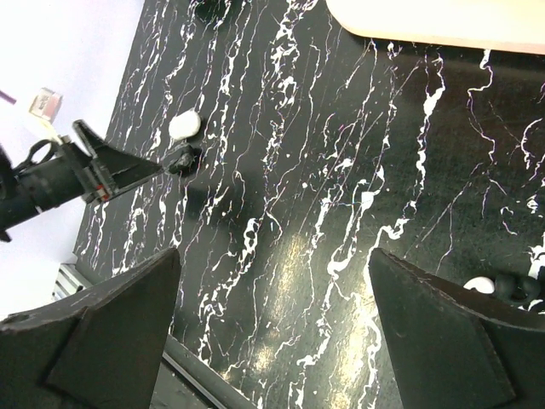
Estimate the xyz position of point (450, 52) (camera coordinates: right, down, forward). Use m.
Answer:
(0.163, -0.146, 0.309)

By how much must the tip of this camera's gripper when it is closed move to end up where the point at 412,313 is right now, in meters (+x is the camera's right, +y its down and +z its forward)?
(0.043, 0.013, -0.049)

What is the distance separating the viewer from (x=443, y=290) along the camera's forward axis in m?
0.091

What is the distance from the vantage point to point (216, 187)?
1.600ft

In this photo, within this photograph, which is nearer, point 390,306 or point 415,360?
point 415,360

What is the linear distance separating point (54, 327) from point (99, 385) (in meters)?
0.026

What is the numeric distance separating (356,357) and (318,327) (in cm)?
4.7

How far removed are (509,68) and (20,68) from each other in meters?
0.833

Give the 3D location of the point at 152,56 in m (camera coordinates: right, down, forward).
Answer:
(-0.263, -0.321, 0.702)

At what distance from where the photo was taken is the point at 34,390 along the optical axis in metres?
0.063

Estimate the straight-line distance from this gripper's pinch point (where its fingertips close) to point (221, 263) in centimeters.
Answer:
31.6

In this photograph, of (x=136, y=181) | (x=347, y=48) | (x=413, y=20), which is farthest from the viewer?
(x=136, y=181)

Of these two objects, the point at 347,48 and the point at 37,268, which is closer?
the point at 347,48

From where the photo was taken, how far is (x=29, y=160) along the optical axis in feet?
1.361

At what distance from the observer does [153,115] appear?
0.649 meters

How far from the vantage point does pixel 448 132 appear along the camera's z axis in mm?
298

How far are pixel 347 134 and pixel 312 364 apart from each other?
0.803ft

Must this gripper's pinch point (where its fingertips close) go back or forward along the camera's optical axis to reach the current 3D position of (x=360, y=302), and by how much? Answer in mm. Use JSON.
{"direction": "forward", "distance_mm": 171}

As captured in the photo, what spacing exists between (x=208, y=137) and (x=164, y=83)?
0.691 feet

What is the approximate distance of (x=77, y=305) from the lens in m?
0.082

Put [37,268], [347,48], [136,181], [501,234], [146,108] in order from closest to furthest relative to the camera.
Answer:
[501,234] → [347,48] → [136,181] → [146,108] → [37,268]

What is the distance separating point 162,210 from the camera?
56.7cm

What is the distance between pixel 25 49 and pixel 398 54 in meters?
0.733

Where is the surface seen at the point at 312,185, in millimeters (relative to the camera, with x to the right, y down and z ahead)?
(42, -26, 380)

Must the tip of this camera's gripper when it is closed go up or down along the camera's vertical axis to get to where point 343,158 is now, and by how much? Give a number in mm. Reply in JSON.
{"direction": "up", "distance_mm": 74}

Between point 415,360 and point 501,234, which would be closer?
point 415,360

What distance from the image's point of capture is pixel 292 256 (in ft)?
1.248
